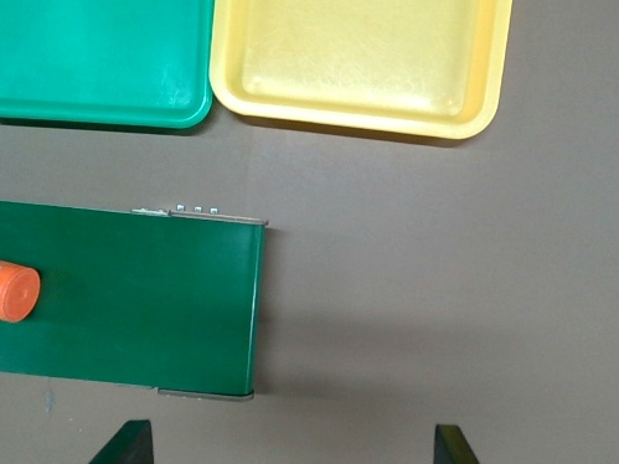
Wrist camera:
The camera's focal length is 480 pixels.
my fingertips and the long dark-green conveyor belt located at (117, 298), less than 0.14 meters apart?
Nope
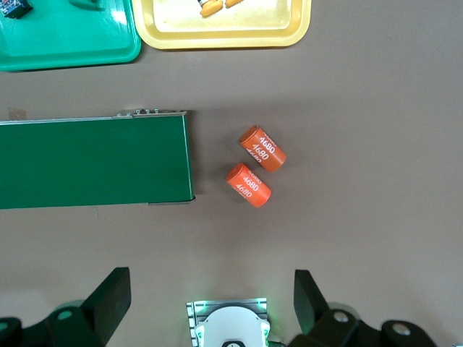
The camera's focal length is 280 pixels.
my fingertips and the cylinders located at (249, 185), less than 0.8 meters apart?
Yep
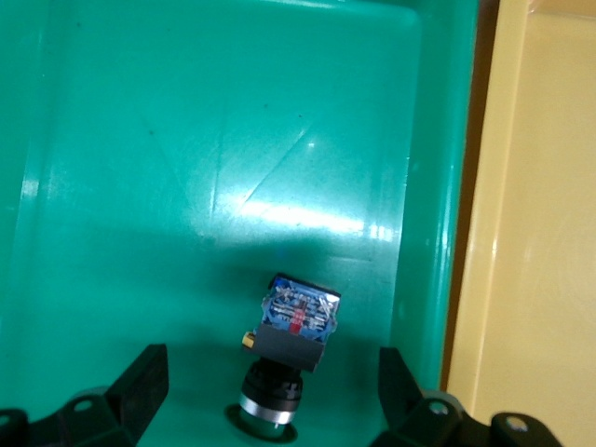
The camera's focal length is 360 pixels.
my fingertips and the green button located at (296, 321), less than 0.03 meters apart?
Yep
